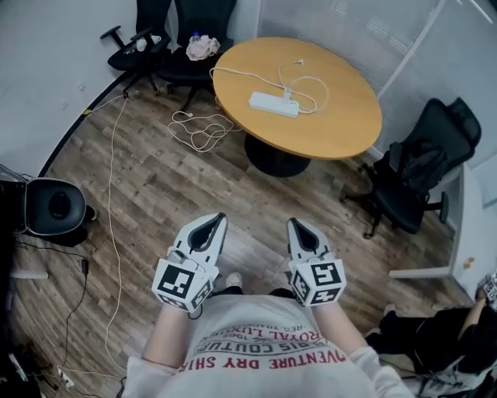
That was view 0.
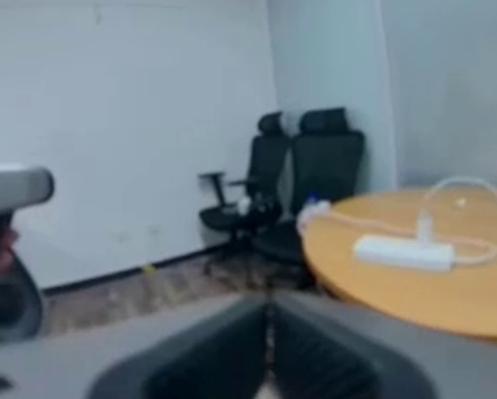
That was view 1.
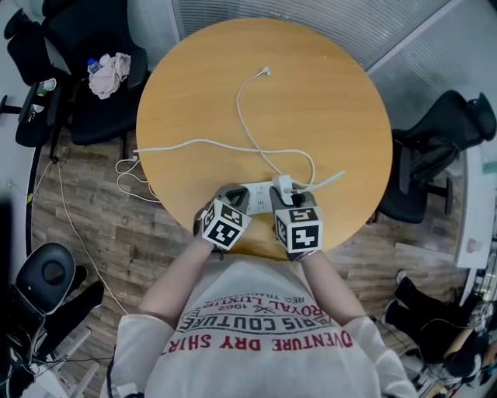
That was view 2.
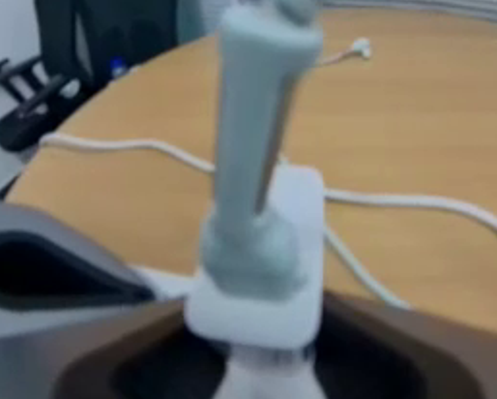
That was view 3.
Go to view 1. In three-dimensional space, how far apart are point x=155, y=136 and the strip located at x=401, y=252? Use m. Going straight from point x=155, y=136 to the strip located at x=401, y=252 covers 1.99 m.
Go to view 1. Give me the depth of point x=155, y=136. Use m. Point x=155, y=136 has a depth from the camera of 2.18 m.
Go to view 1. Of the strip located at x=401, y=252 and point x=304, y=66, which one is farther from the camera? Of point x=304, y=66 and the strip located at x=401, y=252, the more remote from the camera is point x=304, y=66.
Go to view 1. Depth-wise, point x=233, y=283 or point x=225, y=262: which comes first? The nearer to the camera, of point x=233, y=283 and point x=225, y=262, is point x=233, y=283.
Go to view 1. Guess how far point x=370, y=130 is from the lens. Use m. Looking through the camera, point x=370, y=130 is about 1.59 m away.
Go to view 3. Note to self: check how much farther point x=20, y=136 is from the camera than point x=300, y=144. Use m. Taking point x=300, y=144 as the reference, point x=20, y=136 is farther away by 0.88 m.
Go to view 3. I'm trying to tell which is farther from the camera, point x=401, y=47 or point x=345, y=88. Ranking point x=401, y=47 and point x=345, y=88 by depth, the farther comes out as point x=401, y=47.
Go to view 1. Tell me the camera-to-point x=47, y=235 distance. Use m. The distance between the lens and point x=47, y=235 is 1.97 m.
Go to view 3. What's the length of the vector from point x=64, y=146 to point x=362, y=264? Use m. From point x=64, y=146 to point x=362, y=264 it is 0.40 m.
